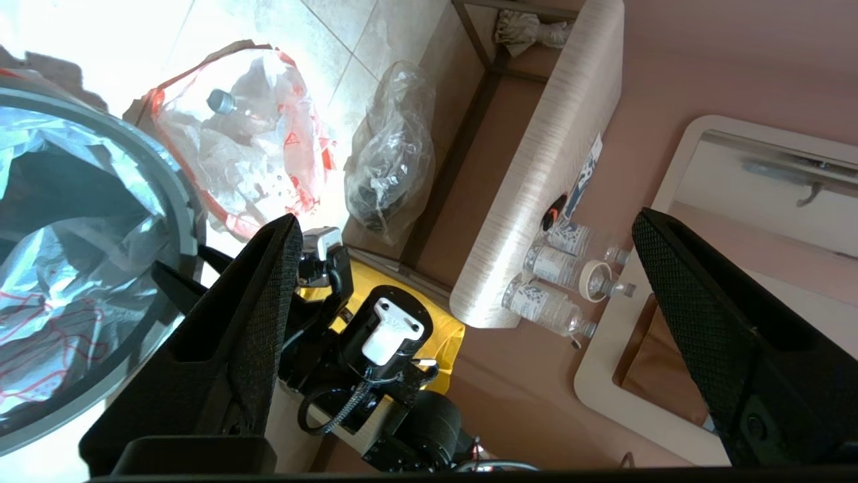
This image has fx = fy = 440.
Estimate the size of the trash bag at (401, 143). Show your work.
Real span: about 35.9 cm
Opposite edges: (367, 229), (428, 80)
Apparent span = sqrt((428 - 367)^2 + (229 - 80)^2) = 161 px
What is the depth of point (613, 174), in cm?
106.5
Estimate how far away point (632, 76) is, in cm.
108.1
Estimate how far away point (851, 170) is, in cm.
89.2
